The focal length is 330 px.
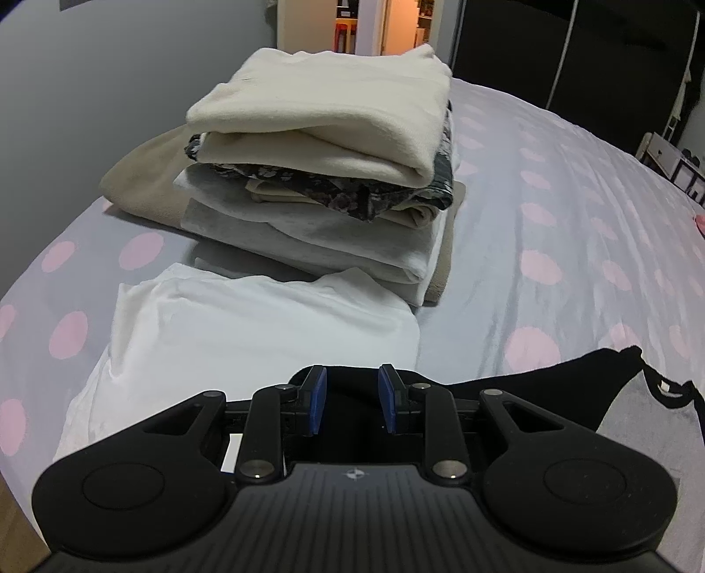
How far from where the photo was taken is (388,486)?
52 millimetres

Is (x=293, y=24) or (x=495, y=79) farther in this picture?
(x=495, y=79)

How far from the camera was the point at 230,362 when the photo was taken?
0.243 meters

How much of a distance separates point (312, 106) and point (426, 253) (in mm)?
160

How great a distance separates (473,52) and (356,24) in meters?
2.299

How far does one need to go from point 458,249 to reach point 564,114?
2.472m

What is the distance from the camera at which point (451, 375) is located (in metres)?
0.296

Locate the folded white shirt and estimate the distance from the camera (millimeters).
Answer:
[247,321], 268 millimeters

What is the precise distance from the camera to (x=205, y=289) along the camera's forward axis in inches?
11.11

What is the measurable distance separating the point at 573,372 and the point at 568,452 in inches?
12.64

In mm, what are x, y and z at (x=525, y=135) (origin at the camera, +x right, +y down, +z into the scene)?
(521, -454, 809)

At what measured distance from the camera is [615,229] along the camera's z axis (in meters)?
0.537

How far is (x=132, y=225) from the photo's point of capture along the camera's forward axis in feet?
1.343

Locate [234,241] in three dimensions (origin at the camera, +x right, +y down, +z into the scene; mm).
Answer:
(-125, -46, 325)

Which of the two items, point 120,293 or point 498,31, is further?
point 498,31

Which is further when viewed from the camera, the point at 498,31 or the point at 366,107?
the point at 498,31

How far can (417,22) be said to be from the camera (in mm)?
3260

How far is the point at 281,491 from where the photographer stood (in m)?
0.050
